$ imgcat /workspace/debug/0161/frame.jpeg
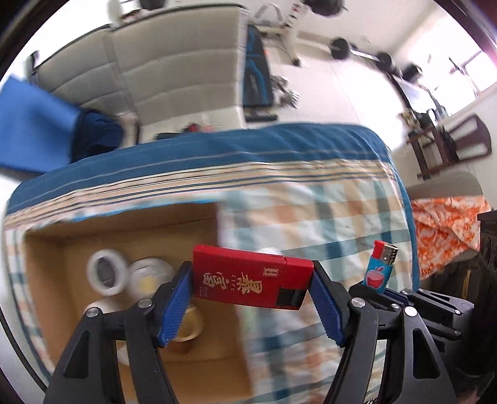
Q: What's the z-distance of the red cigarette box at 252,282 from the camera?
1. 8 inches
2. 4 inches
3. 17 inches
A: 2
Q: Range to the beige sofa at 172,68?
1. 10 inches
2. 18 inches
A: 2
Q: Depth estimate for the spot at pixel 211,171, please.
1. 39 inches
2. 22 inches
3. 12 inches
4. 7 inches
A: 3
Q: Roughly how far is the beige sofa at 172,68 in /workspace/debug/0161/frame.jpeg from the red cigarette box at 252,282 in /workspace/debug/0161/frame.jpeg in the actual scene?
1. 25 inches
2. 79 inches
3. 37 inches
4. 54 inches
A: 1
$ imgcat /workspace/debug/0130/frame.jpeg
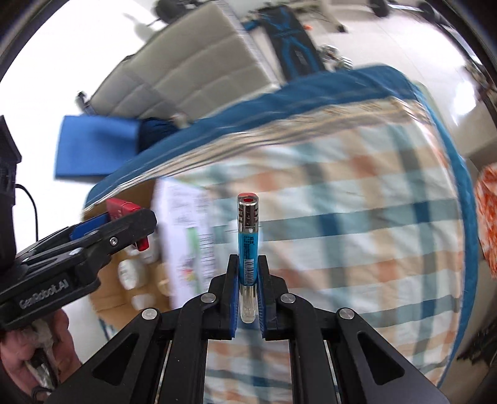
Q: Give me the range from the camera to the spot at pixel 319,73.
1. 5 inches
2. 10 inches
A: 2
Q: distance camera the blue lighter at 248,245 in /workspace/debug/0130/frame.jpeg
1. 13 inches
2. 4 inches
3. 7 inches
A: 2
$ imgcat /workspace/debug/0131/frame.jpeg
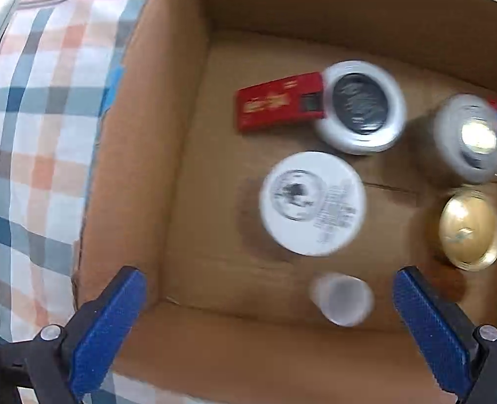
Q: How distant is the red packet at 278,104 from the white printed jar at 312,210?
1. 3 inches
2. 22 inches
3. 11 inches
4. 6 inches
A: 1
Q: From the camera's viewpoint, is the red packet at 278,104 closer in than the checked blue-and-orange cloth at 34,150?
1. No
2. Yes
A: 2
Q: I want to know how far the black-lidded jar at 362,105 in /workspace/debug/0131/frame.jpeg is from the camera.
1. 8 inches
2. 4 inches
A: 1
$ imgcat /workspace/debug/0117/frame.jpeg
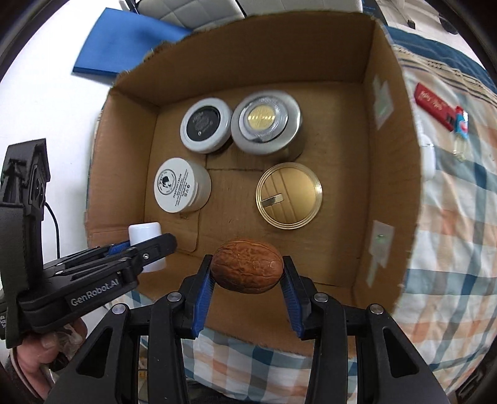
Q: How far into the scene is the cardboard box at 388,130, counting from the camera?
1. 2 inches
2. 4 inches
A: 2
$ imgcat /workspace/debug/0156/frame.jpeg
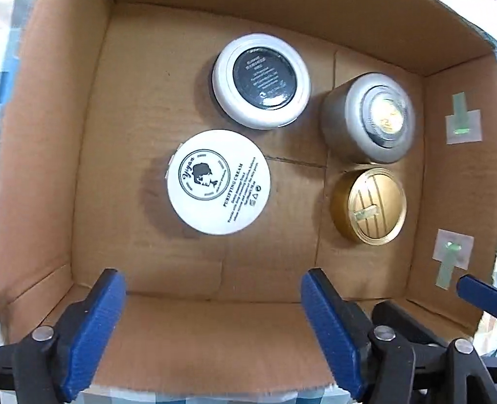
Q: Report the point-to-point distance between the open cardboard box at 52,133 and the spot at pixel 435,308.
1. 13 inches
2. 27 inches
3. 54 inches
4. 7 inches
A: 1
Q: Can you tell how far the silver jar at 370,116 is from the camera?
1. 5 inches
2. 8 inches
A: 2
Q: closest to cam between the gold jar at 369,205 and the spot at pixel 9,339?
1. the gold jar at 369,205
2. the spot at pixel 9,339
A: 2
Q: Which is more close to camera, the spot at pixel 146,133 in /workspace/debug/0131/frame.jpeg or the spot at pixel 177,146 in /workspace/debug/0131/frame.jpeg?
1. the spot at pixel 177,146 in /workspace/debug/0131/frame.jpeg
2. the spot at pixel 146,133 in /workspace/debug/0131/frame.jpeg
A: 2
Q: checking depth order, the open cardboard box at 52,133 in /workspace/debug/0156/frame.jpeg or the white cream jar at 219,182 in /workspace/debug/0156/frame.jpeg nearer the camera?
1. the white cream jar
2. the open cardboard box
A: 2
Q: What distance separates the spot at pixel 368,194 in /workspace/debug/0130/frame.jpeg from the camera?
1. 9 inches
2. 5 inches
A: 1
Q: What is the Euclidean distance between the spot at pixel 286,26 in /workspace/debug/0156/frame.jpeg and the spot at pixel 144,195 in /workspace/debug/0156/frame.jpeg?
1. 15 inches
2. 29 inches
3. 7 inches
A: 3
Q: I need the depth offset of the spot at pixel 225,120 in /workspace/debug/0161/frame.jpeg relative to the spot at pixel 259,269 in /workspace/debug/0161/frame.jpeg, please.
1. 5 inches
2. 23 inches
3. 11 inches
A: 2
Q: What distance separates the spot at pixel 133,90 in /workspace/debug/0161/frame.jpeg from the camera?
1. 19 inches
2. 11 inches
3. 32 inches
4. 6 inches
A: 1
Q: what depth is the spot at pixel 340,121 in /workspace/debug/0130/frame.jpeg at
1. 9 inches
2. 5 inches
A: 1
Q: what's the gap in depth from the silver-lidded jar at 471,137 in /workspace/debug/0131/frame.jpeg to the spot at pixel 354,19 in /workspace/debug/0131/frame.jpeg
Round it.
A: 1 inch
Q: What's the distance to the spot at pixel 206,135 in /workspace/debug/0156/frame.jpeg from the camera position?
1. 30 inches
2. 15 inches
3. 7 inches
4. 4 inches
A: 3
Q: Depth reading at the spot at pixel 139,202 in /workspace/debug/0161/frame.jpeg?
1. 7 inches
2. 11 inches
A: 2
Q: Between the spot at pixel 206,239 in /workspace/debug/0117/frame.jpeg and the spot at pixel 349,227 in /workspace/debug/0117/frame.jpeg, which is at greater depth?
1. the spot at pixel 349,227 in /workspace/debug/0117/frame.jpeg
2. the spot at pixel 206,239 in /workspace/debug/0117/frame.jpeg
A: 2
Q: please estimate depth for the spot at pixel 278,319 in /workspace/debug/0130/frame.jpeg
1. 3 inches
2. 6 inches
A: 1
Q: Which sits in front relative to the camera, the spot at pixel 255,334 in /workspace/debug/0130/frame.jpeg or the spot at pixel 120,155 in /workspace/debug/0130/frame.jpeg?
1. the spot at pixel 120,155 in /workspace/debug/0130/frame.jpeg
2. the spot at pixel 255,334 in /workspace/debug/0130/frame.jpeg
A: 2
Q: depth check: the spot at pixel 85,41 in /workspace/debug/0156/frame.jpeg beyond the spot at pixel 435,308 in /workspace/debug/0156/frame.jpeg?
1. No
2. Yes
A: 1
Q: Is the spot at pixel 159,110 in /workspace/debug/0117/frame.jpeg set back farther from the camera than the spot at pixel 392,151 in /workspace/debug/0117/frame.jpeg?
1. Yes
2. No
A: 1
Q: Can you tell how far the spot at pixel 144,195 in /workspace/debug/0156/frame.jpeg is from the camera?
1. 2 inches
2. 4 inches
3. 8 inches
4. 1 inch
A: 3
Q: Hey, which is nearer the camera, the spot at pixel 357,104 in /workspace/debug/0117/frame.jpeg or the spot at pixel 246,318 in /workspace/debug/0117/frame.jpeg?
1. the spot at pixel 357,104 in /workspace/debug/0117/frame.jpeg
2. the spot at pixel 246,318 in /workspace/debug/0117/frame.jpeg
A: 2
